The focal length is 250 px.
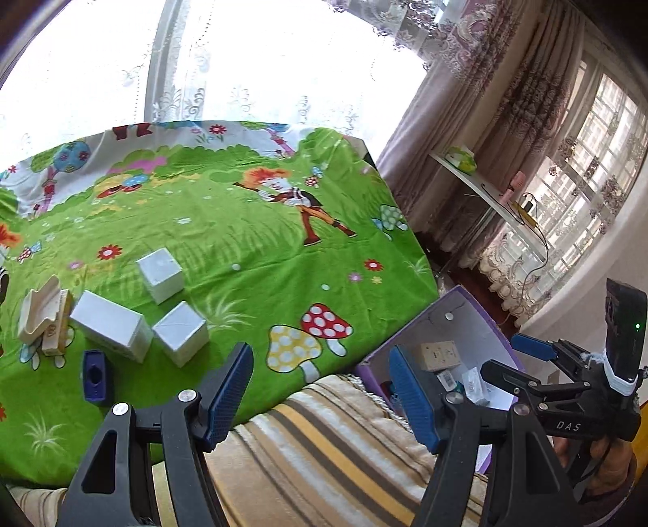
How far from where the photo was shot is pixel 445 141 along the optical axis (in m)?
0.90

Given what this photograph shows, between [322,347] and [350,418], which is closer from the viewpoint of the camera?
[350,418]

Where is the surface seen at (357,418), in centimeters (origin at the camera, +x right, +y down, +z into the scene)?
(3.1, 11.3, 18.2)

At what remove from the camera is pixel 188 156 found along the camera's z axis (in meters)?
0.45

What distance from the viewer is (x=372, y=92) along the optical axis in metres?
0.73

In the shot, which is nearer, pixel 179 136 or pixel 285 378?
pixel 285 378

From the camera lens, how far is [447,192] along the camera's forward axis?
1.46m

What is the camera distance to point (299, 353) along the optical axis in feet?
0.86

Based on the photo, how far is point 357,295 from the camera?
13.48 inches

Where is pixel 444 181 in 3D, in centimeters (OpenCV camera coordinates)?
(76.1, -60.4, 130.3)

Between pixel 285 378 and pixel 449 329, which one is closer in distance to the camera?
pixel 285 378

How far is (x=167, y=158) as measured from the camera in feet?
1.39

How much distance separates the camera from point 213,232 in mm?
332

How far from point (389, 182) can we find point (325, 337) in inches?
35.93

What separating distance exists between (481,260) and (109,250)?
1.96 m

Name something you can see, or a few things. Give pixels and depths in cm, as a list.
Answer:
- green cartoon cloth (259,243): 34.9 cm
- striped cushion (332,453): 14.6 cm

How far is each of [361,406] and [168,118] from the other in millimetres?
724

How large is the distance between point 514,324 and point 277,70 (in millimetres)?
1955
